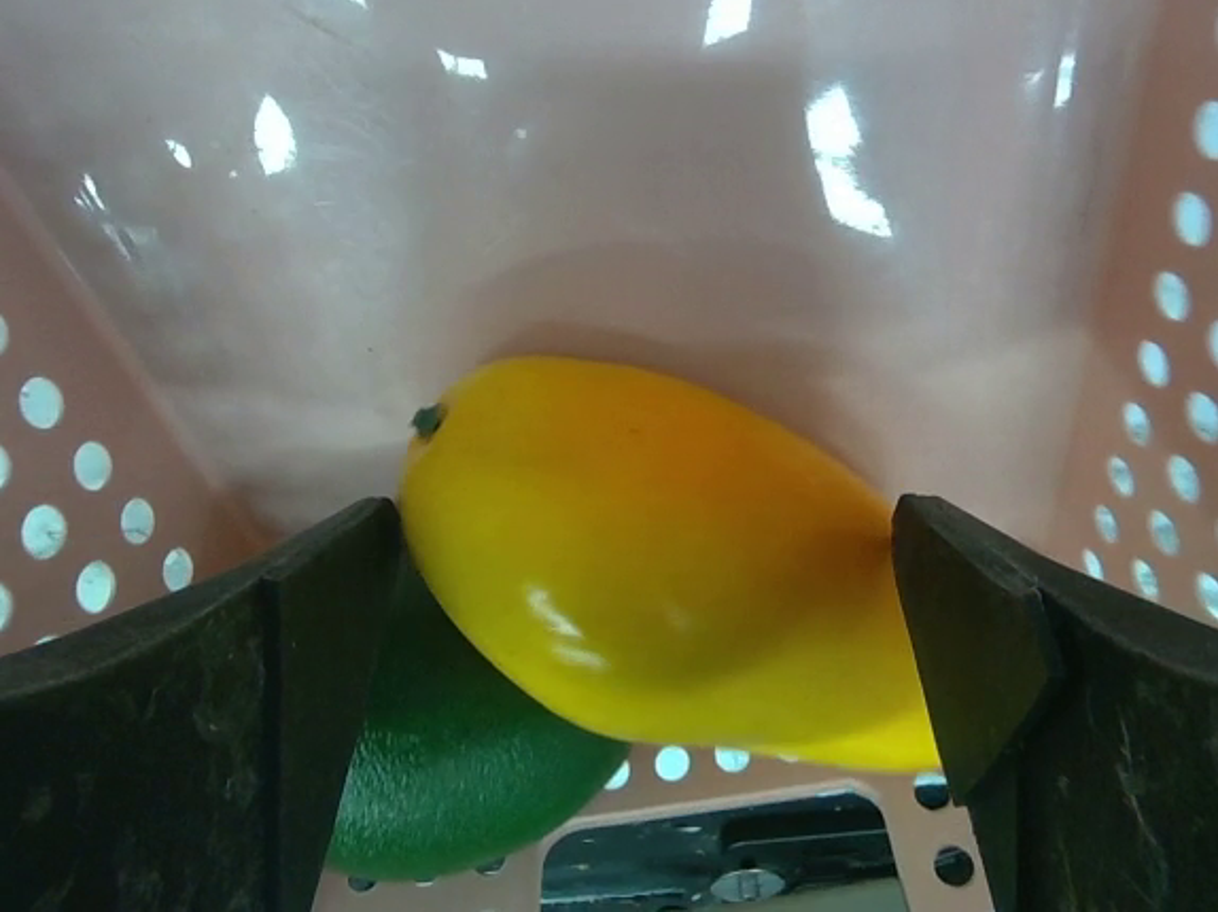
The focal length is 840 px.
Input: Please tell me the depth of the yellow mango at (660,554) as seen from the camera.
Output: 5.2 inches
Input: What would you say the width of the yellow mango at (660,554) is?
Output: 3.3 inches
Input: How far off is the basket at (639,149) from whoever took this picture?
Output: 5.5 inches
